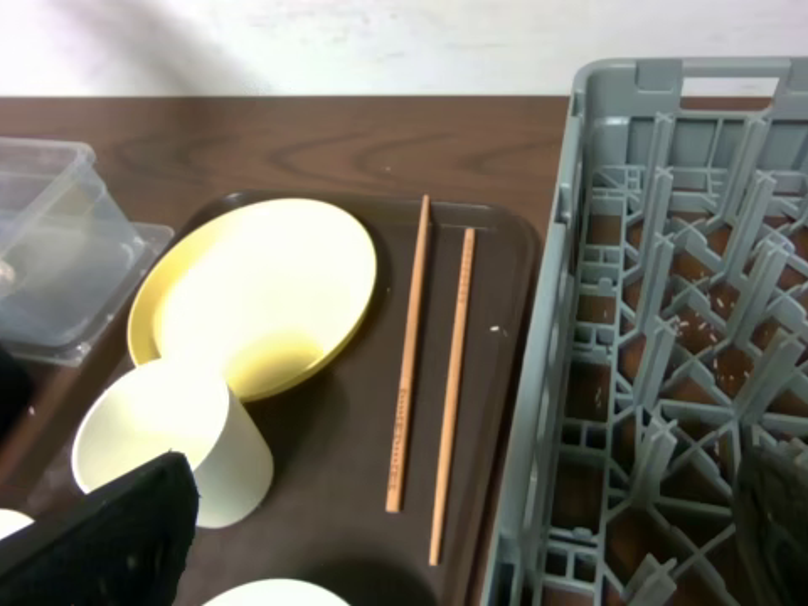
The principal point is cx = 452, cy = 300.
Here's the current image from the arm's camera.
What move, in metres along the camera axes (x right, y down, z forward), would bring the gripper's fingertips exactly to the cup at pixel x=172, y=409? (-0.147, 0.023, 0.190)
